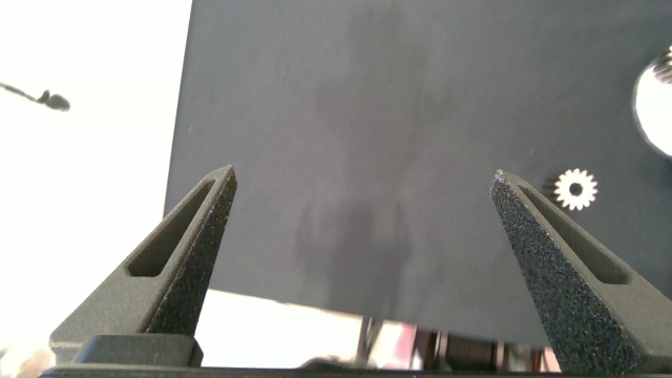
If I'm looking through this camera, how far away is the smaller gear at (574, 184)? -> about 35.7 centimetres
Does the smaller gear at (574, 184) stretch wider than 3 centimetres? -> yes
